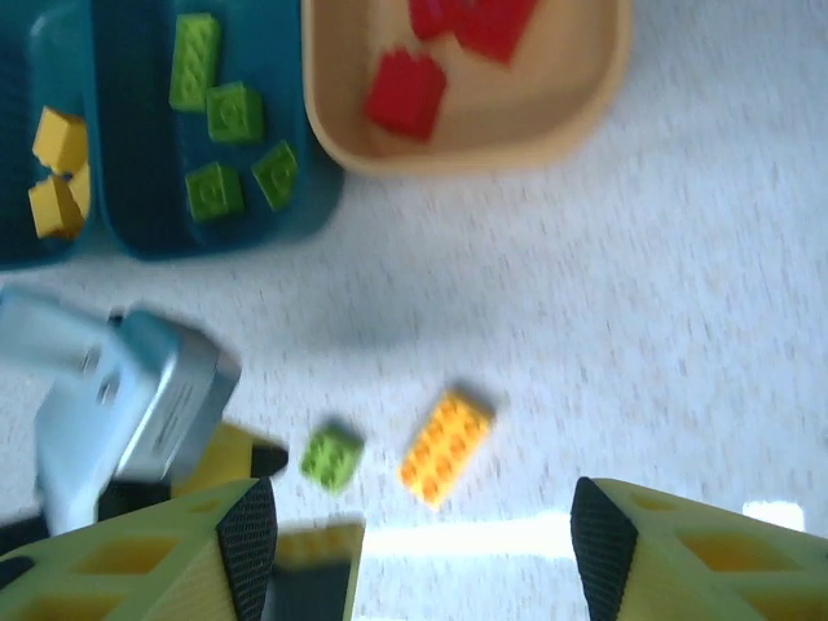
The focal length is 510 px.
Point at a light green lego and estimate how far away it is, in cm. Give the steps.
Location: (331, 456)
Edge pixels: (320, 483), (343, 432)
Size in pixels = sqrt((343 - 320)^2 + (483 - 432)^2) = 56 px
True size ≈ 3.5 cm
Distance from the camera = focal length * true size / size in pixels = 510 * 3.5 / 56 = 31.9 cm
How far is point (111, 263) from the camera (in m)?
0.425
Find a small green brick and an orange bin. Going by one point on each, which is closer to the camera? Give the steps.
Small green brick: at (214, 186), depth ≈ 35.2 cm
Orange bin: at (515, 115), depth ≈ 29.5 cm
Compare the depths: 29.5 < 35.2
Closer: orange bin
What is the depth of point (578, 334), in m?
0.288
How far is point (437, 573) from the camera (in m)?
0.323
